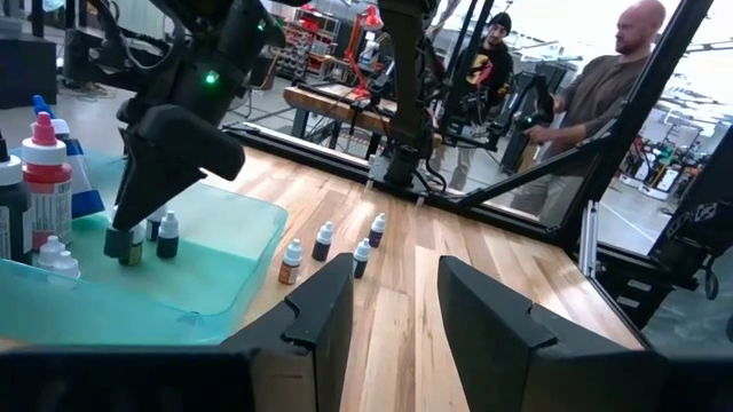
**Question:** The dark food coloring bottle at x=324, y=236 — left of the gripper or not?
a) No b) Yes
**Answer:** b

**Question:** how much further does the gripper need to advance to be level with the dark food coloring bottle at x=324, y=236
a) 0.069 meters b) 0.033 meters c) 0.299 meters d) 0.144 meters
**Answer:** c

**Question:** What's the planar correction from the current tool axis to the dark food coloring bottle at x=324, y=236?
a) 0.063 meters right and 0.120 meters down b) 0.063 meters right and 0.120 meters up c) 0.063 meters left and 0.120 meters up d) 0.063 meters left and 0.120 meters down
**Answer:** d

